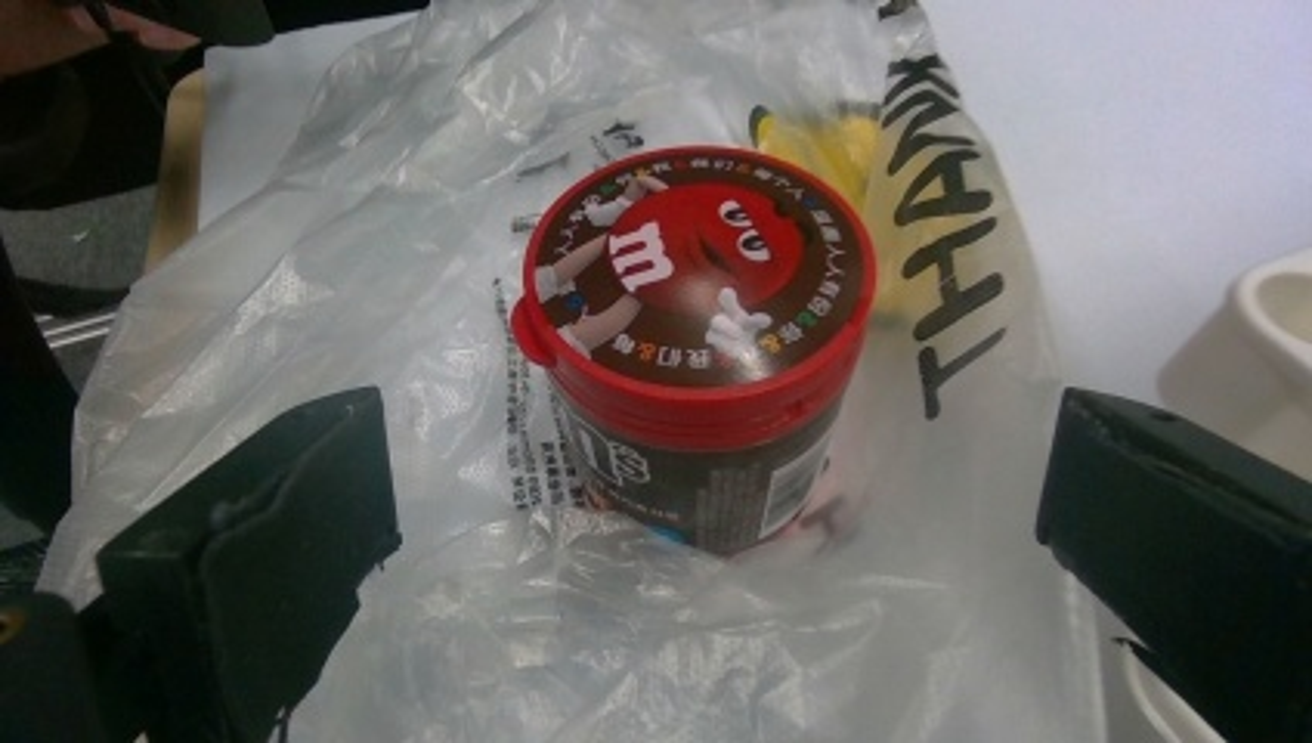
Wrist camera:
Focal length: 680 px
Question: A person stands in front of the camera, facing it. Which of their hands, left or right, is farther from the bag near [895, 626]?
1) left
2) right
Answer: 2

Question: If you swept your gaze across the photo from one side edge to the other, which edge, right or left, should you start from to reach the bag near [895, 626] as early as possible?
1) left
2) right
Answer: 2

